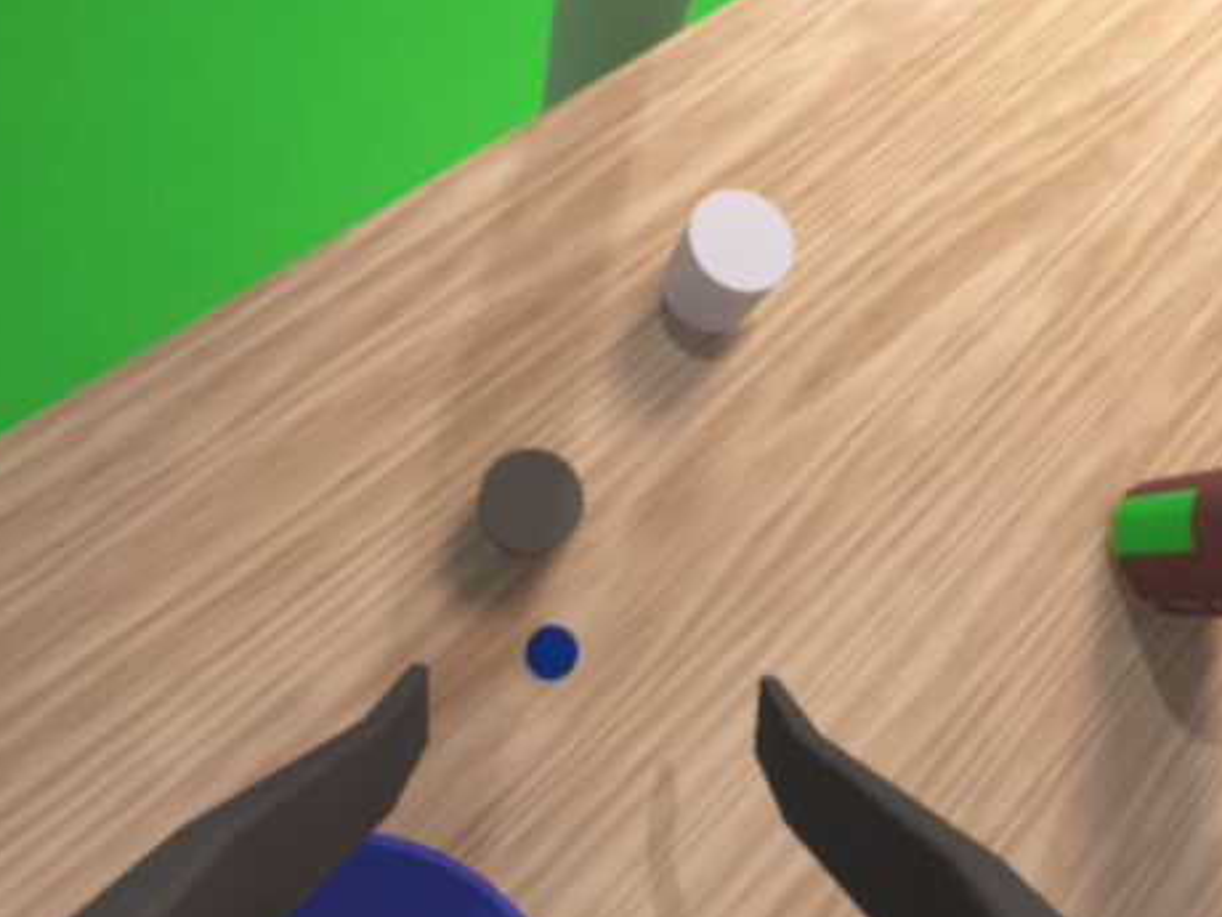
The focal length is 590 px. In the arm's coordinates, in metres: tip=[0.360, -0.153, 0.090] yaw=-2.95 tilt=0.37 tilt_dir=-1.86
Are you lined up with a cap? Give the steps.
Cap: at (529, 501)
Going straight down, the gripper lands at: (561, 673)
Error right in the image ~ -0.017 m
Error up in the image ~ 0.063 m
Image right, in the arm's axes = (cos(yaw), sin(yaw)) = (cos(-2.95), sin(-2.95)) = (-0.982, -0.190)
Image up, in the arm's axes = (-sin(yaw), cos(yaw)) = (0.190, -0.982)
Move = error right * image right + error up * image up = -0.017 * (-0.982, -0.190) + 0.063 * (0.190, -0.982) = (0.029, -0.059) m
Goal = tip + move = (0.360, -0.153) + (0.029, -0.059) = (0.389, -0.212) m
Distance to move = sqrt(0.029**2 + (-0.059)**2) = 0.066 m
Lined up (within 0.02 m)? 0.066 >= 0.02, so no
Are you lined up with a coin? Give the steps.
Coin: at (551, 652)
Going straight down, the gripper lands at: (561, 673)
Error right in the image ~ -0.005 m
Error up in the image ~ 0.008 m
Image right, in the arm's axes = (cos(yaw), sin(yaw)) = (cos(-2.95), sin(-2.95)) = (-0.982, -0.190)
Image up, in the arm's axes = (-sin(yaw), cos(yaw)) = (0.190, -0.982)
Move = error right * image right + error up * image up = -0.005 * (-0.982, -0.190) + 0.008 * (0.190, -0.982) = (0.006, -0.007) m
Goal = tip + move = (0.360, -0.153) + (0.006, -0.007) = (0.366, -0.160) m
Distance to move = sqrt(0.006**2 + (-0.007)**2) = 0.009 m
Lined up (within 0.02 m)? 0.009 < 0.02, so yes
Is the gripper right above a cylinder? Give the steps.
Cylinder: at (726, 259)
Going straight down, the gripper lands at: (561, 673)
Error right in the image ~ 0.054 m
Error up in the image ~ 0.161 m
Image right, in the arm's axes = (cos(yaw), sin(yaw)) = (cos(-2.95), sin(-2.95)) = (-0.982, -0.190)
Image up, in the arm's axes = (-sin(yaw), cos(yaw)) = (0.190, -0.982)
Move = error right * image right + error up * image up = 0.054 * (-0.982, -0.190) + 0.161 * (0.190, -0.982) = (-0.022, -0.168) m
Goal = tip + move = (0.360, -0.153) + (-0.022, -0.168) = (0.338, -0.321) m
Distance to move = sqrt((-0.022)**2 + (-0.168)**2) = 0.169 m
Lined up (within 0.02 m)? 0.169 >= 0.02, so no
